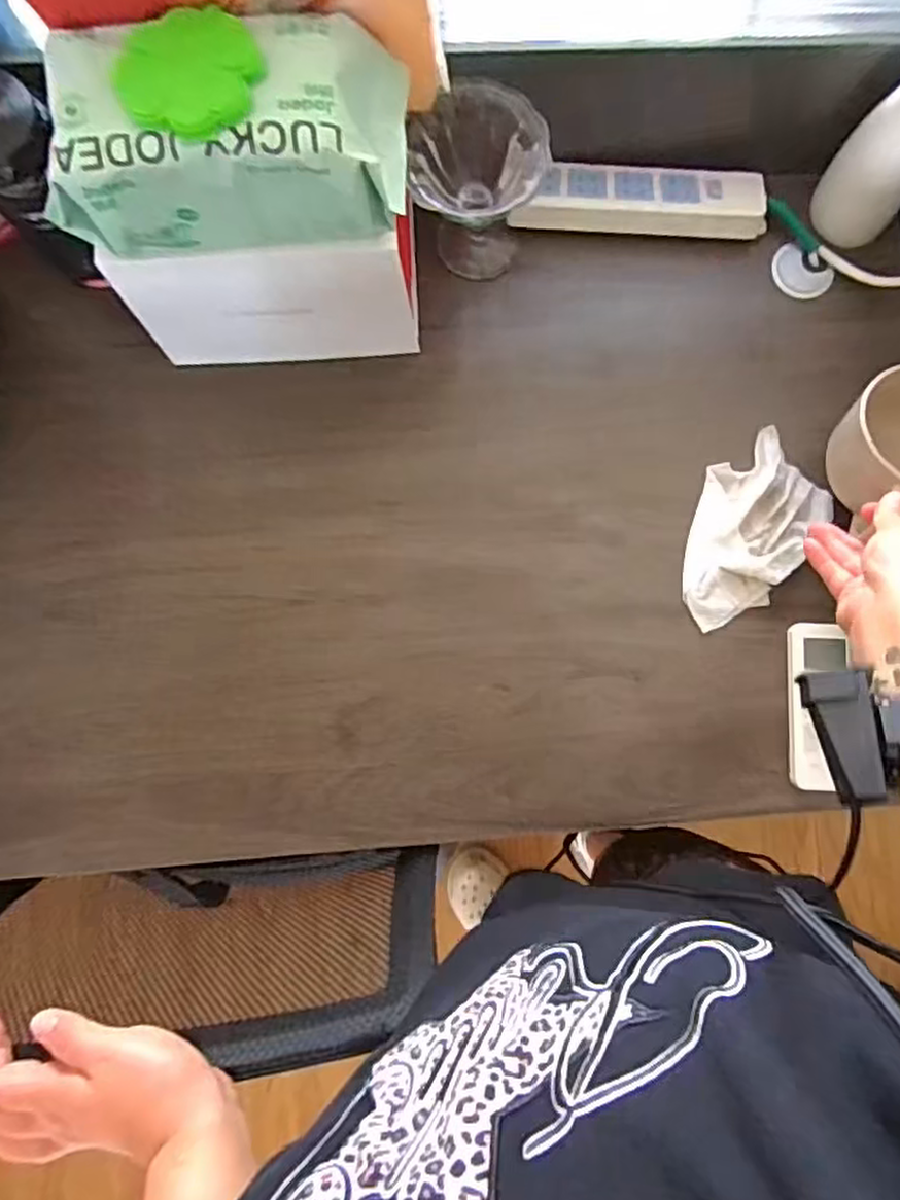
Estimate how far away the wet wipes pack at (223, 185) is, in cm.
46.1
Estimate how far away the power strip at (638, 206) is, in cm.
63.7
